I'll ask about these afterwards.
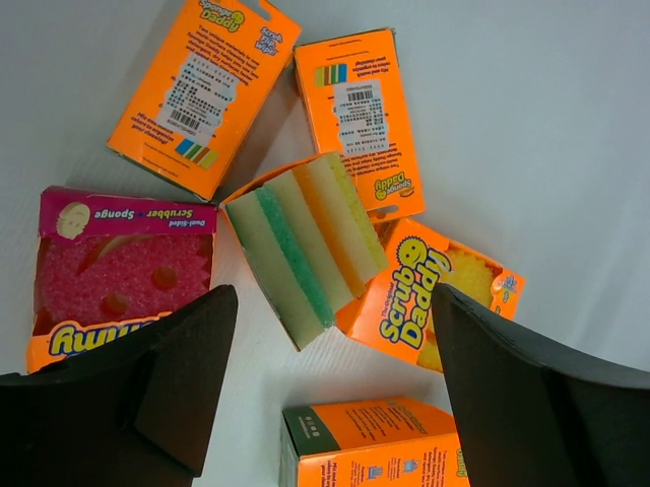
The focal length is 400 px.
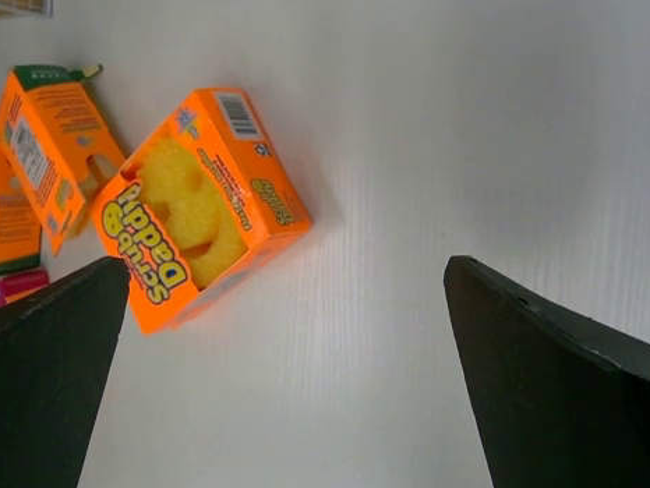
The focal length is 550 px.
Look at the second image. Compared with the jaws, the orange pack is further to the left in the image.
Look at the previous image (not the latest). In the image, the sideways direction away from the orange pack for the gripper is right.
